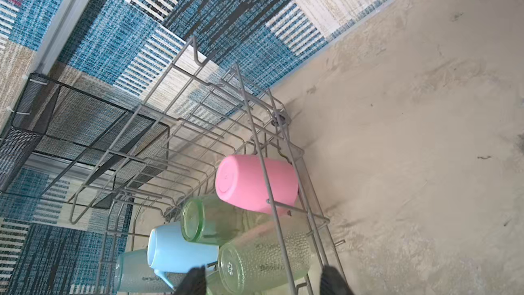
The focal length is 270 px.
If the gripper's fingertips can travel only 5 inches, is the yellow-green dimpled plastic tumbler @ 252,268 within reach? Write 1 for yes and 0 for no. 0
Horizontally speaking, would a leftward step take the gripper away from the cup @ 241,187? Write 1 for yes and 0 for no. 0
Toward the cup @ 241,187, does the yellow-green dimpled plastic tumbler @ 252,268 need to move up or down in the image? up
